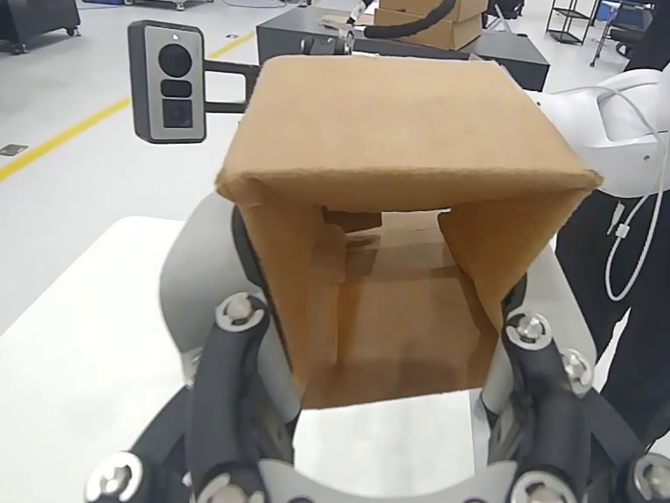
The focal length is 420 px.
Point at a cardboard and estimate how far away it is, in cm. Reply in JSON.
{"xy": [346, 158], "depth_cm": 8.2}
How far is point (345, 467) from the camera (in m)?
0.428
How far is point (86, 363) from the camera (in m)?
0.491
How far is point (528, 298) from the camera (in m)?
0.103
